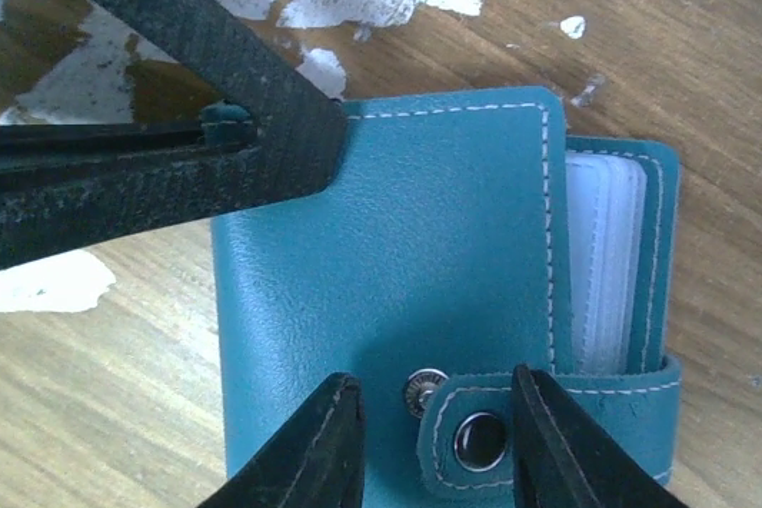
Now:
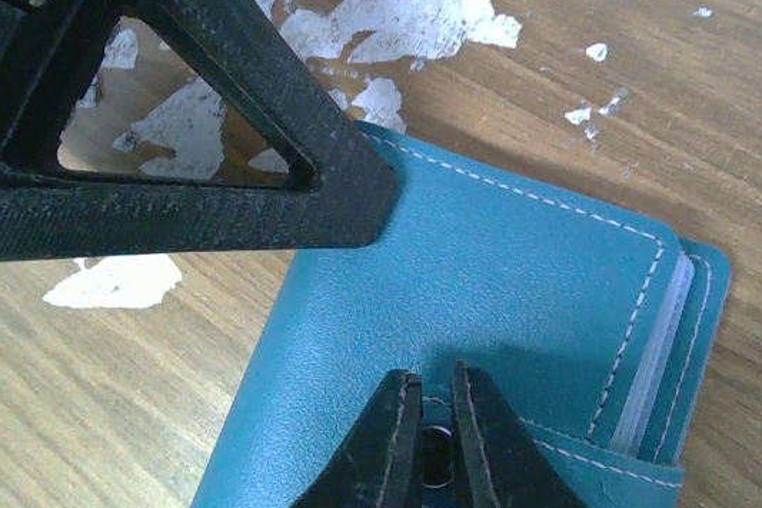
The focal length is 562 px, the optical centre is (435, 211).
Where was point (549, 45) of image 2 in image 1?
[518, 15]
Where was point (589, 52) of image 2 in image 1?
[564, 26]
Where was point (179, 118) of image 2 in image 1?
[76, 91]
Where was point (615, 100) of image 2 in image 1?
[589, 89]
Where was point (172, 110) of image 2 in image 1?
[65, 81]
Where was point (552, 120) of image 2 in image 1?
hidden
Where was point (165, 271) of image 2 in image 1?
[94, 273]
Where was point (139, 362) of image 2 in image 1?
[84, 367]
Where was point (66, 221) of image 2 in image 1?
moved
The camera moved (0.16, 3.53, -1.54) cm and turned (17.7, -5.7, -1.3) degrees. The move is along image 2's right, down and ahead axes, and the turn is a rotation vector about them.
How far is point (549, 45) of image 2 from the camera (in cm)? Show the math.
Same point in image 1: (518, 15)
Lens distortion: small
With the camera's turn undone = (518, 15) rotated by (-17.7, 5.7, 1.3) degrees = (573, 197)
Shift in y = 197 − 45 = 152 px
Pixels from centre = 197 − 211 = -14 px
Depth = (focal length × move down − pixels from centre × move ahead) ÷ shift = (562 × 3.53 − (-14) × (-1.54)) ÷ 152 = (1983.86 − 21.56) ÷ 152 = 1962.3 ÷ 152 = 12.9 cm
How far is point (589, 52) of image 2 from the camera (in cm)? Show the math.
Same point in image 1: (564, 26)
Lens distortion: small
With the camera's turn undone = (564, 26) rotated by (-17.7, 5.7, 1.3) degrees = (619, 207)
Shift in y = 207 − 52 = 155 px
Pixels from centre = 207 − 211 = -4 px
Depth = (focal length × move down − pixels from centre × move ahead) ÷ shift = (562 × 3.53 − (-4) × (-1.54)) ÷ 155 = (1983.86 − 6.16) ÷ 155 = 1977.7 ÷ 155 = 12.8 cm
